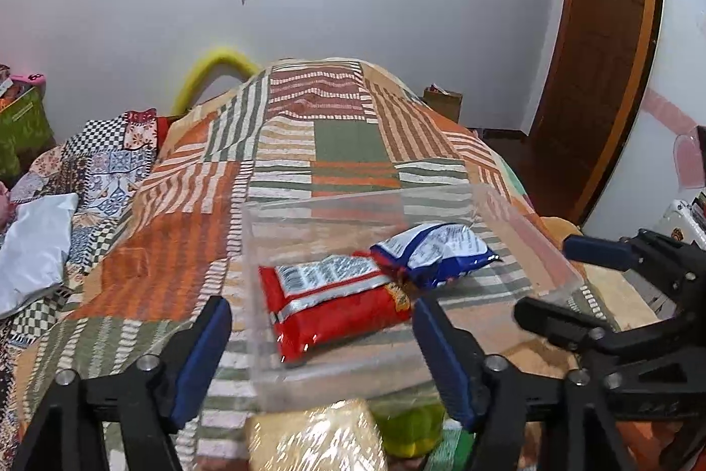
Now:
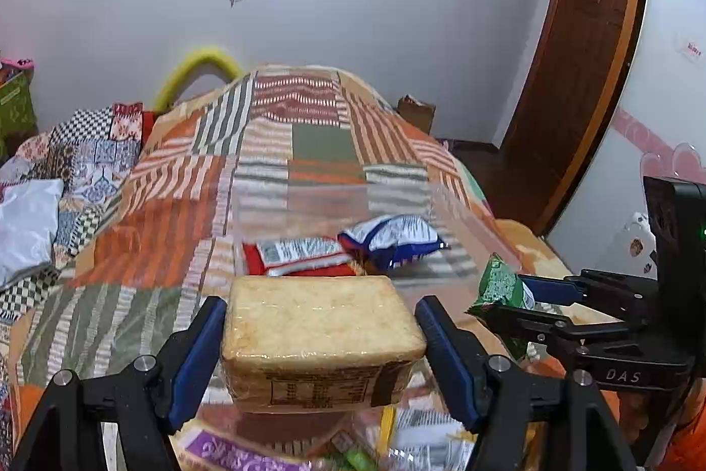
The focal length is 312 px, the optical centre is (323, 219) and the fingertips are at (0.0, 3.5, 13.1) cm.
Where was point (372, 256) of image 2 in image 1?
[412, 275]
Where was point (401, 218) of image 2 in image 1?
[443, 226]
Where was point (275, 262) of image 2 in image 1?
[298, 290]
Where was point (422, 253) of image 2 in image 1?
[470, 269]
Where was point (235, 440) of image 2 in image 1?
out of view
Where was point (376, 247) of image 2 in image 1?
[417, 264]
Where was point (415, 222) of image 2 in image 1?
[460, 231]
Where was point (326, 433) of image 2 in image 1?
out of view
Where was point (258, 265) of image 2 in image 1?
[278, 296]
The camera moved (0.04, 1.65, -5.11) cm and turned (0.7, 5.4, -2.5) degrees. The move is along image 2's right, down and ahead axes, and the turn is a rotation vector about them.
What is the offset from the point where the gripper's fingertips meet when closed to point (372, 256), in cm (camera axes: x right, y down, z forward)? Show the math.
In image 1: (412, 275)
Lens distortion: too large to triangulate
Depth ≈ 31.6 cm
Right of the camera = (x - centre x) · depth / focal length = (372 - 323) · 31.6 / 312 = 5.0 cm
Down from the camera = (y - centre y) · depth / focal length = (256 - 219) · 31.6 / 312 = 3.7 cm
Offset = (right, down, depth) - fingertips = (5.0, 3.7, 31.6) - (0.0, 3.5, 13.1) = (5.0, 0.2, 18.5) cm
Between the fingers? no
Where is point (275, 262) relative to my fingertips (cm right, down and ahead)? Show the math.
In image 1: (298, 290)
Lens distortion: small
Corrected for the turn = (298, 290) rotated by (-0.7, -5.4, 2.5) degrees = (265, 293)
Parallax in y = 293 - 262 = 31 px
Pixels from centre = 293 - 219 = 74 px
Depth = (focal length · move down - pixels from centre · move ahead) / parallax = (312 · 1.65 - 74 · (-5.11)) / 31 = (514.8 - (-378.14)) / 31 = 892.94 / 31 = 28.8 cm
Right of the camera = (x - centre x) · depth / focal length = (275 - 323) · 28.8 / 312 = -4.4 cm
Down from the camera = (y - centre y) · depth / focal length = (262 - 219) · 28.8 / 312 = 4.0 cm
Offset = (right, down, depth) - fingertips = (-4.4, 4.0, 28.8) - (0.0, 3.5, 13.1) = (-4.4, 0.5, 15.7) cm
Between the fingers? no
